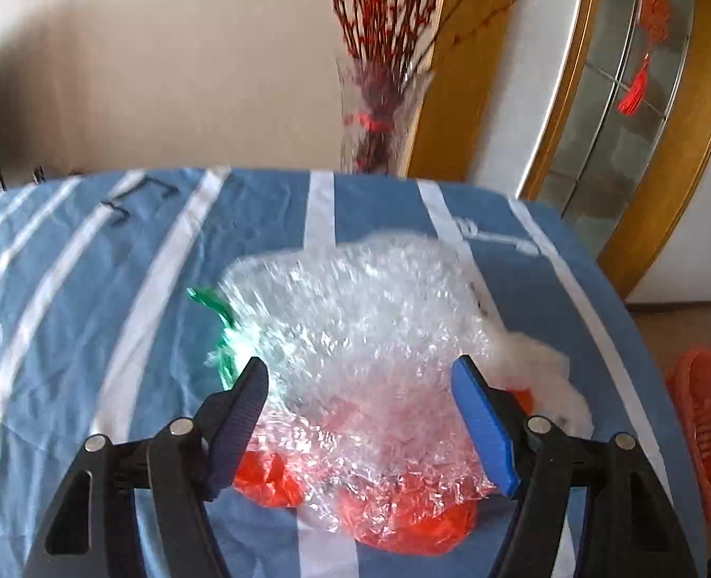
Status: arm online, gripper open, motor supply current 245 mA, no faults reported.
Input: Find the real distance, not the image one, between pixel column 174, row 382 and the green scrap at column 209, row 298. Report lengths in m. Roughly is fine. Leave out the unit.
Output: 0.06
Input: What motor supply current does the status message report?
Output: 245 mA
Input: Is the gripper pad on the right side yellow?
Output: No, it is blue.
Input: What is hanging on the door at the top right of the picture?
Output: It is a red decoration with a tassel.
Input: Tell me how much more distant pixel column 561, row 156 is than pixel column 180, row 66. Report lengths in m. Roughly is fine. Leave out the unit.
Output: 0.52
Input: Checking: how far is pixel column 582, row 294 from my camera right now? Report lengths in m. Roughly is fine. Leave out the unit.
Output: 0.29
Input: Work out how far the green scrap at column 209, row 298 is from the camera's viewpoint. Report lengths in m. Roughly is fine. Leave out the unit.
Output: 0.17
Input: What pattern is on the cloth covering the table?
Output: Stripes
